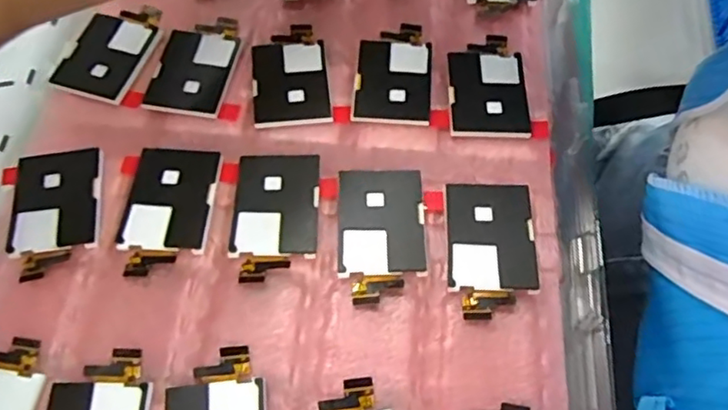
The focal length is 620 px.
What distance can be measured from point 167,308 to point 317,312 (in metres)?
0.058

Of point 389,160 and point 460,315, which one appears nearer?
point 460,315

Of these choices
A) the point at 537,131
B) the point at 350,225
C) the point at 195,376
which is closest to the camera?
the point at 195,376

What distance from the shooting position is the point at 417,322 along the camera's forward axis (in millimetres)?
236

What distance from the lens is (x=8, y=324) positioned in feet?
0.748

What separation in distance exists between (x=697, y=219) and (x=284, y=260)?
0.151m

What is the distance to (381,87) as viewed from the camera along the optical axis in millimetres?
286

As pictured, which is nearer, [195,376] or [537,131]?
[195,376]

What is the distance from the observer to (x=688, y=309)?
226 mm

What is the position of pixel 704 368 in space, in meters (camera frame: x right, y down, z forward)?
(0.118, 0.057, 0.214)

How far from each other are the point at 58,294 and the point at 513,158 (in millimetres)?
196

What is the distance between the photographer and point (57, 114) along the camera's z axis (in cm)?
28.3

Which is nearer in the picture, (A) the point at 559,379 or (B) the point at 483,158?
(A) the point at 559,379

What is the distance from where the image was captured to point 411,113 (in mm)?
279

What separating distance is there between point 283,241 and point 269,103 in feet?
0.226

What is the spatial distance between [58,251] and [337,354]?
0.119 m

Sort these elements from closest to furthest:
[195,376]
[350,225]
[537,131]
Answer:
[195,376] < [350,225] < [537,131]

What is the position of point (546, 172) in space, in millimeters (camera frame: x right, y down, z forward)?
(79, -14, 270)

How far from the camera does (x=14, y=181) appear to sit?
0.264 metres

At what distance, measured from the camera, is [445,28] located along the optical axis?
30.8 centimetres

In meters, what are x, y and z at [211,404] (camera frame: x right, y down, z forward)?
(-0.054, 0.070, 0.215)

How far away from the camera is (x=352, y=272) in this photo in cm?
24.1

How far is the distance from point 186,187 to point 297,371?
0.299 feet
